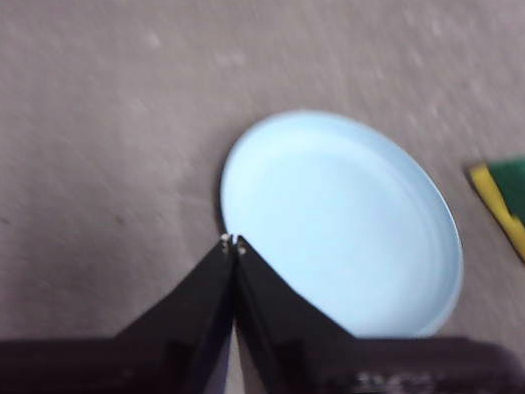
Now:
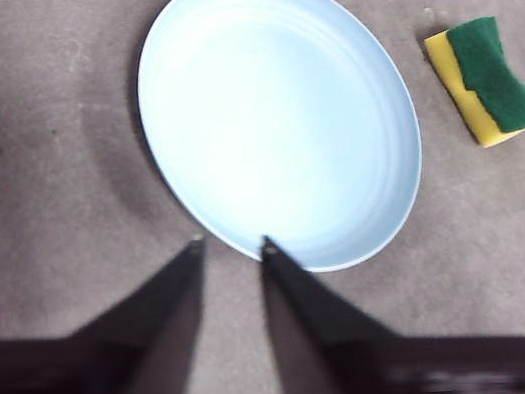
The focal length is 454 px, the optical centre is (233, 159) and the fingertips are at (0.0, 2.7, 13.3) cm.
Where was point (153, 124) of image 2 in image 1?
[230, 216]
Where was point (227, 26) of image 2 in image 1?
[294, 151]
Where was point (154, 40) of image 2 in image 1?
[235, 157]
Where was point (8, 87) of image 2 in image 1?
[132, 180]
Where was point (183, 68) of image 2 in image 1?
[256, 179]
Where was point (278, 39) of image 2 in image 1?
[336, 163]
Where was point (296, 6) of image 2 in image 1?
[351, 139]
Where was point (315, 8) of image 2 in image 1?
[369, 142]
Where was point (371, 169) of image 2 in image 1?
[414, 273]
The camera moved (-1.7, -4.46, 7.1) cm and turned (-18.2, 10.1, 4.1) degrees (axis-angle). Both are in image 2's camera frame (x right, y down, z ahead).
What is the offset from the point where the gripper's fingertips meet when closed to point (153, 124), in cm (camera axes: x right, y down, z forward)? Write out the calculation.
In image 1: (230, 216)
Lens distortion: small
Corrected for the turn = (230, 216) rotated by (18.2, -10.1, -4.1) degrees = (147, 73)
Disparity in y = 73 - 124 = -51 px
Pixels from centre = 73 - 159 = -86 px
Depth = (focal length * move down - pixels from centre * move ahead) / disparity = (454 * (-4.46) - (-86) * 7.1) / (-51) = (-2024.84 - (-610.6)) / (-51) = -1414.24 / (-51) = 27.7 cm
Right of the camera = (x - centre x) * depth / focal length = (153 - 233) * 27.7 / 454 = -4.9 cm
Down from the camera = (y - centre y) * depth / focal length = (124 - 159) * 27.7 / 454 = -2.1 cm
Offset = (right, down, depth) - fingertips = (-4.9, -2.1, 27.7) - (0.0, 2.7, 13.3) = (-4.9, -4.8, 14.4) cm
Between the fingers? no
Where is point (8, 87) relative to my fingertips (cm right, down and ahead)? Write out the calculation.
In image 1: (132, 180)
Lens distortion: small
Corrected for the turn = (132, 180) rotated by (18.2, -10.1, -4.1) degrees = (34, 40)
Disparity in y = 40 - 87 = -47 px
Pixels from centre = 40 - 159 = -119 px
Depth = (focal length * move down - pixels from centre * move ahead) / disparity = (454 * (-4.46) - (-119) * 7.1) / (-47) = (-2024.84 - (-844.9)) / (-47) = -1179.94 / (-47) = 25.1 cm
Right of the camera: about -12.3 cm
Down from the camera: about -3.9 cm
Offset = (right, down, depth) - fingertips = (-12.3, -3.9, 25.1) - (0.0, 2.7, 13.3) = (-12.3, -6.6, 11.8) cm
Between the fingers? no
